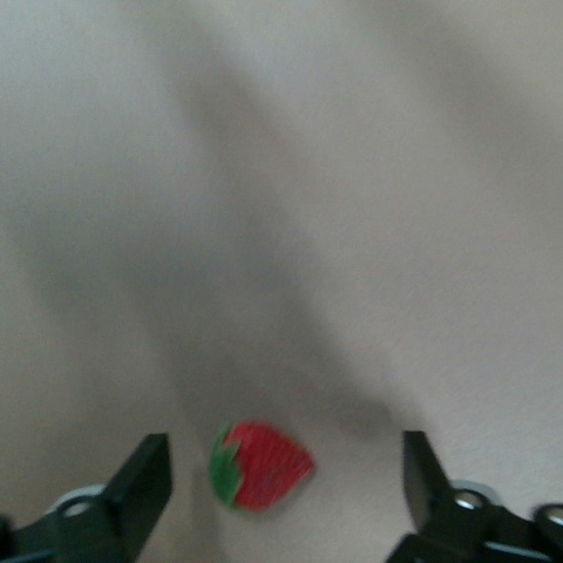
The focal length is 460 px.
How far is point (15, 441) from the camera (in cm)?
19.4
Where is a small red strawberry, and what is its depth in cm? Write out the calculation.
Pixel: (258, 463)
Opposite edges: (229, 504), (279, 432)
Size in the image = sqrt((279 - 229)^2 + (504 - 432)^2) = 88 px
Physical size ≈ 3.2 cm
Distance = focal length * physical size / size in the image = 460 * 3.2 / 88 = 16.7 cm
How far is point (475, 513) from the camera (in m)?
0.103
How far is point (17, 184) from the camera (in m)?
0.224
